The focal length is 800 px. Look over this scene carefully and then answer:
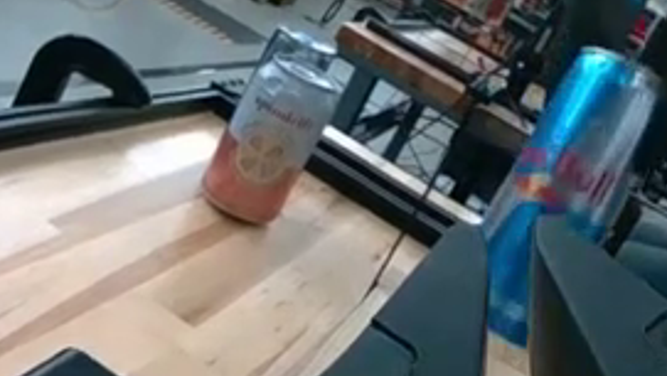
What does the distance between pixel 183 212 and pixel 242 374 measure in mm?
174

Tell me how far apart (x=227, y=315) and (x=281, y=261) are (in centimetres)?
10.6

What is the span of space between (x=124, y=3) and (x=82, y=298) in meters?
4.30

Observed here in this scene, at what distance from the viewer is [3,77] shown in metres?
2.92

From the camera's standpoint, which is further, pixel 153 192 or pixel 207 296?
pixel 153 192

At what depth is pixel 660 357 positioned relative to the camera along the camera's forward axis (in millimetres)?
66

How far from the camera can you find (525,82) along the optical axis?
194.5 cm

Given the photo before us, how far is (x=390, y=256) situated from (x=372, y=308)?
0.11 m

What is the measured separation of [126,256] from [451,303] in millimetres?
450

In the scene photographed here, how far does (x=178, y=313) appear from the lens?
1.569 ft

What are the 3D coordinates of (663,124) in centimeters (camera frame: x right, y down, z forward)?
(14.6, -2.8, 33.8)

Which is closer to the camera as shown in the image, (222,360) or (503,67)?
(222,360)

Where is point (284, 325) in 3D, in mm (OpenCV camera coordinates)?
(-30, 87, 520)

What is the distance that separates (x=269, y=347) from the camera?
49.0cm

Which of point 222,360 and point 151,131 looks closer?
point 222,360

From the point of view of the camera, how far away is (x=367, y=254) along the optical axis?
0.68 m

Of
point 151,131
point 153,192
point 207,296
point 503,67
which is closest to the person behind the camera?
point 207,296

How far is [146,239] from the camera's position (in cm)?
53.6

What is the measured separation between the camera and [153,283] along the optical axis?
497 mm

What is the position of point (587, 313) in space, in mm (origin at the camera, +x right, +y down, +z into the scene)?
(24, 12, 74)

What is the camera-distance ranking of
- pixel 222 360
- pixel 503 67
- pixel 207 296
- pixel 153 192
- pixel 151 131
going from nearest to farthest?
pixel 222 360 → pixel 207 296 → pixel 153 192 → pixel 151 131 → pixel 503 67

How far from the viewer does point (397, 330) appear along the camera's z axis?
74 mm

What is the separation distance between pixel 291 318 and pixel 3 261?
0.18 metres
